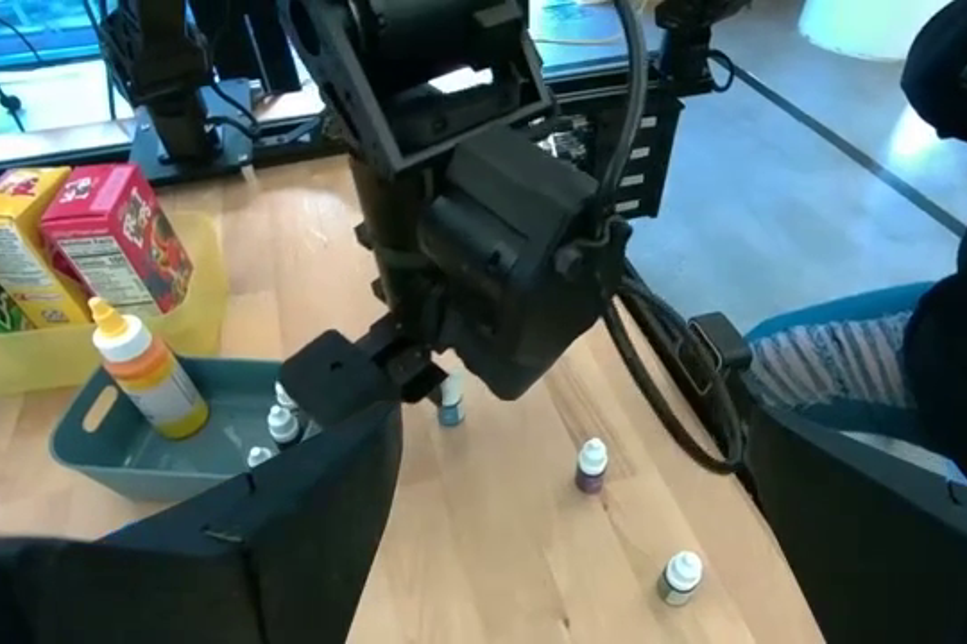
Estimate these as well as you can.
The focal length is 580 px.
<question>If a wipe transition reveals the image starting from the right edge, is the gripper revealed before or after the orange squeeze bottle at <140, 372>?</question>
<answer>Before</answer>
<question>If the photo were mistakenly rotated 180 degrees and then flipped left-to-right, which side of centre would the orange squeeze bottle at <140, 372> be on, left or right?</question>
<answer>Left</answer>
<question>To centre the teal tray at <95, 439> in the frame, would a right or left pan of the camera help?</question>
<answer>Left</answer>
